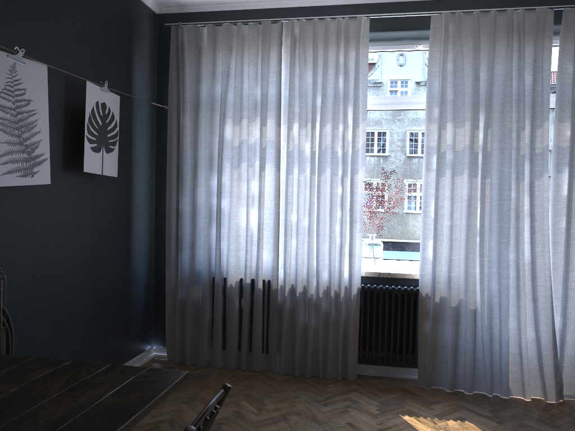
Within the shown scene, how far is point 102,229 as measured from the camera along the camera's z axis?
3524 mm

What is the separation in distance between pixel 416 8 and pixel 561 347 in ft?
8.94

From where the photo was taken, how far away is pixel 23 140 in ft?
8.52

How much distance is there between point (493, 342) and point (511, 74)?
1.92m

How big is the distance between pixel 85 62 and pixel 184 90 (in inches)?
37.4

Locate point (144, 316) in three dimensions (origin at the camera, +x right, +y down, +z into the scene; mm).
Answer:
(-1207, 781, 4190)

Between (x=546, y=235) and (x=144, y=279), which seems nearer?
(x=546, y=235)

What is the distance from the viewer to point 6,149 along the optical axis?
2478 mm

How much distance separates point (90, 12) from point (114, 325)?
7.23ft

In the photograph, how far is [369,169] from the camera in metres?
4.16

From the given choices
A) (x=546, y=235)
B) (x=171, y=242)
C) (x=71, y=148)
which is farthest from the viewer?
(x=171, y=242)

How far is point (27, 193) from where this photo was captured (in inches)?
109

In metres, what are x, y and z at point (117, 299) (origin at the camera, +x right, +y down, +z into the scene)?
(-1.28, 0.58, 3.75)

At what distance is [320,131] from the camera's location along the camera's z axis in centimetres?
379

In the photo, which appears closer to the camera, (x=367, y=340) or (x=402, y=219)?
(x=367, y=340)

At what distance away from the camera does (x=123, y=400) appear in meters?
1.56

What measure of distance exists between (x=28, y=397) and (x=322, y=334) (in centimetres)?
255

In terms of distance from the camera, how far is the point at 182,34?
160 inches

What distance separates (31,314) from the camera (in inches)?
111

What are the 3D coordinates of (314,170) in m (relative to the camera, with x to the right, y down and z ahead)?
(0.21, -0.40, 3.82)

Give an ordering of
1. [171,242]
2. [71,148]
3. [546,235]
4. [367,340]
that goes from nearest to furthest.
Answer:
[71,148] < [546,235] < [367,340] < [171,242]

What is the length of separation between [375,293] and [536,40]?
2140mm
